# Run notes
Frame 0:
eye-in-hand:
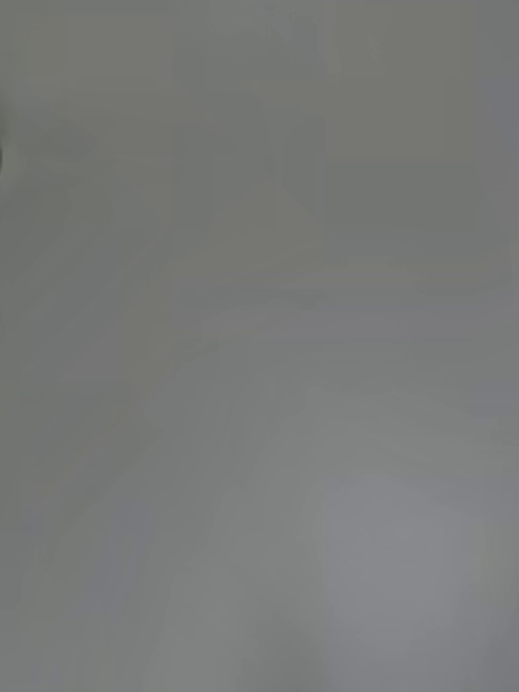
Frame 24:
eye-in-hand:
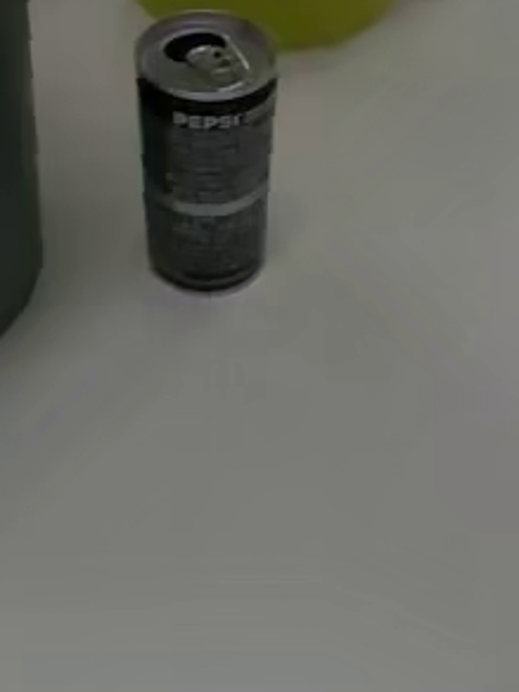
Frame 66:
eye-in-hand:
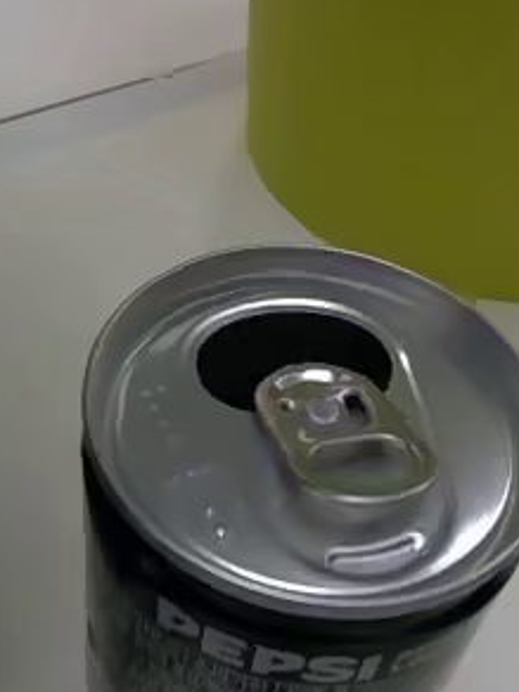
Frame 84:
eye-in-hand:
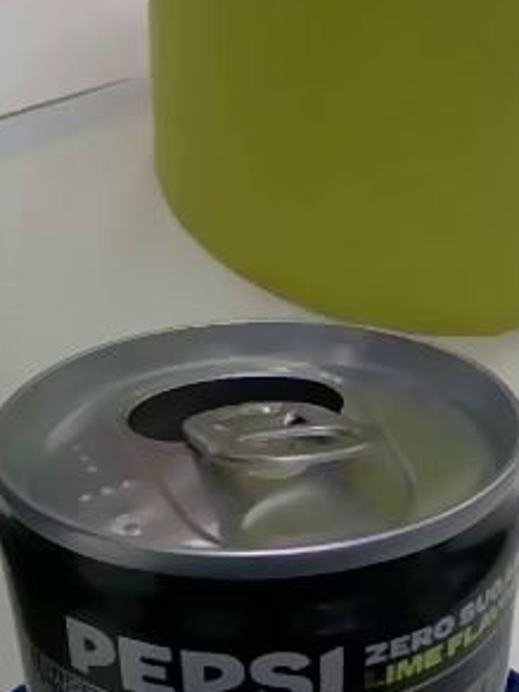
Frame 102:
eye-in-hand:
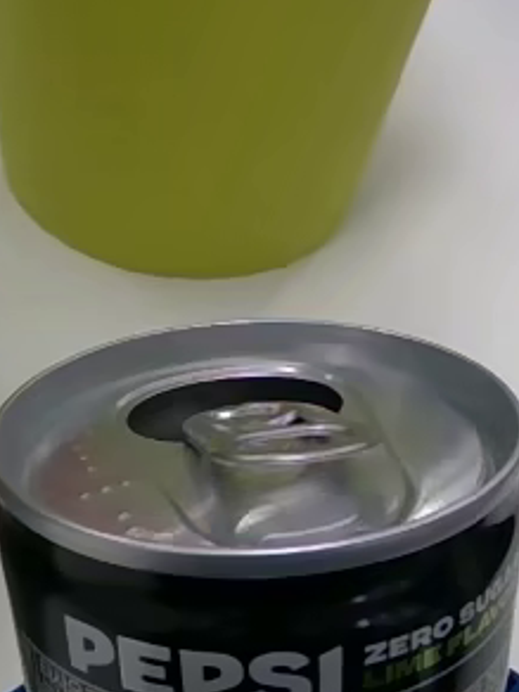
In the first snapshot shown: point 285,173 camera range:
391 millimetres
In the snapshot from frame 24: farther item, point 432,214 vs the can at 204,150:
point 432,214
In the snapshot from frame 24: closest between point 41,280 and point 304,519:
point 304,519
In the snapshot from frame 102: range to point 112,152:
329 millimetres
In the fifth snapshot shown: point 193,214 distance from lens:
347 millimetres
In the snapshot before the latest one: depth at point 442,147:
222 millimetres
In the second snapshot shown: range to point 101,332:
392 millimetres
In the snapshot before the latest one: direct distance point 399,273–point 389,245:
10 millimetres
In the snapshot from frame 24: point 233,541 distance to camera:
334 millimetres
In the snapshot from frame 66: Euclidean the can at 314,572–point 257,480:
12 millimetres
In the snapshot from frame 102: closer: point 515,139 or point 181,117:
point 181,117
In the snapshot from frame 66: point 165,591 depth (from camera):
92 millimetres
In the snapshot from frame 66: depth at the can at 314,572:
89 millimetres
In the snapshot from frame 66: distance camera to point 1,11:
366 millimetres
